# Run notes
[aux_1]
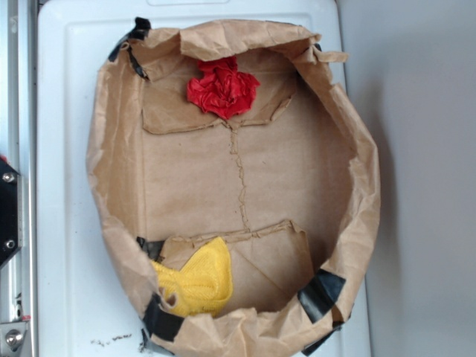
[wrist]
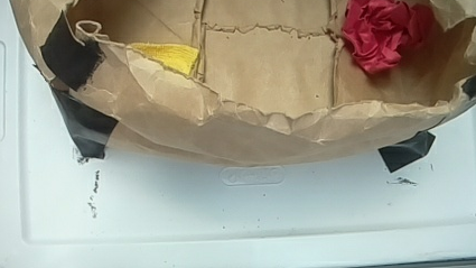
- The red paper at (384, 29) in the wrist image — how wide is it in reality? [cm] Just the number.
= 5.6
